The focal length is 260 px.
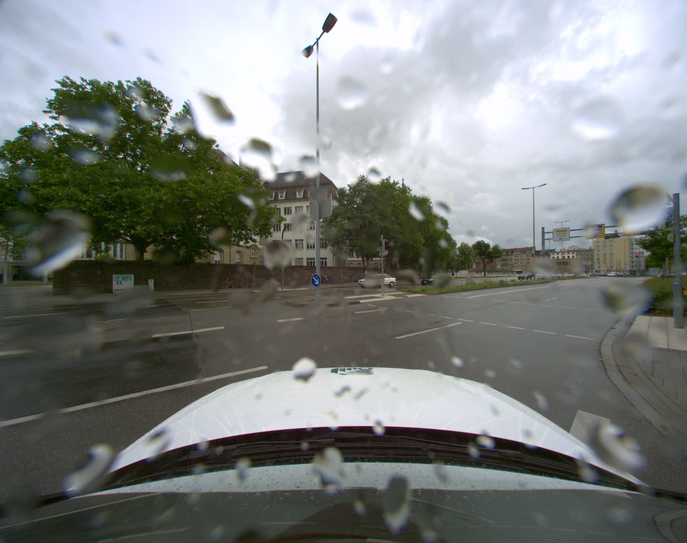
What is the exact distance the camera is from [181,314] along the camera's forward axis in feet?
26.9

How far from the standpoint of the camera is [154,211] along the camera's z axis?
1634cm

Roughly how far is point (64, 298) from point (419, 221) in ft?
142

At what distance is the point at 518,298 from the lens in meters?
14.2

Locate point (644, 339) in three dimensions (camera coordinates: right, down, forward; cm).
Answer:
(645, 149, 560)

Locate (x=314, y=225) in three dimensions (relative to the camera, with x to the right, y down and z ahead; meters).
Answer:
(-6.90, -8.99, 52.22)

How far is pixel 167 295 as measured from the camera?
58.9 feet

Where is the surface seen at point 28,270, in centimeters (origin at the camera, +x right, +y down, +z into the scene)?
(-4715, 4, 3786)

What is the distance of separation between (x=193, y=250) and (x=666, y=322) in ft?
101

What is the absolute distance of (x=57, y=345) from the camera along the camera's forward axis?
4.88 m

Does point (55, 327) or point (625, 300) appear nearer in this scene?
point (55, 327)

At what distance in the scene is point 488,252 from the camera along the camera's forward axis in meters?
76.2

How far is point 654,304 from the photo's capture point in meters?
9.20

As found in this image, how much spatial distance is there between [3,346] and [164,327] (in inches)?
96.2

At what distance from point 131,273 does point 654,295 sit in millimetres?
29101

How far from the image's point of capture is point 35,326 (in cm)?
647

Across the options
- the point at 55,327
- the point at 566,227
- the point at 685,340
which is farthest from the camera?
the point at 566,227

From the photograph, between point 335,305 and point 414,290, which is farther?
point 414,290

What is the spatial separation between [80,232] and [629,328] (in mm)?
33438

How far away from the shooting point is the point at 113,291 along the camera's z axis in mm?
18388

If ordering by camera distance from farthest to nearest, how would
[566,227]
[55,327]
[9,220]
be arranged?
[566,227] > [9,220] > [55,327]

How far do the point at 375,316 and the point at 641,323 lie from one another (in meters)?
7.51
